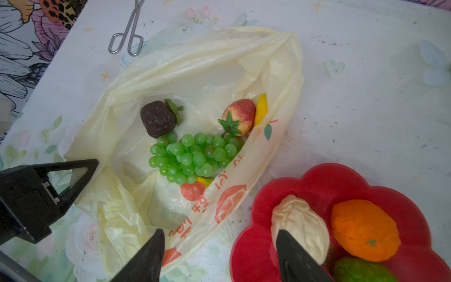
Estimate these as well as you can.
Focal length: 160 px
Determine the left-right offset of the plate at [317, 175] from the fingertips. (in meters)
right 0.137
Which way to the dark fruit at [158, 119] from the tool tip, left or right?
left
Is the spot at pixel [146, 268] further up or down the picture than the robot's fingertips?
down
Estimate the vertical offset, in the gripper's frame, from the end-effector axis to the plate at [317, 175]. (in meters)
down 0.043
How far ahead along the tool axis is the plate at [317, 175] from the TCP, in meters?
0.119
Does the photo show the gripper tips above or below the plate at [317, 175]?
below
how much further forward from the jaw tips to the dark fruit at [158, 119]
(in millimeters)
188
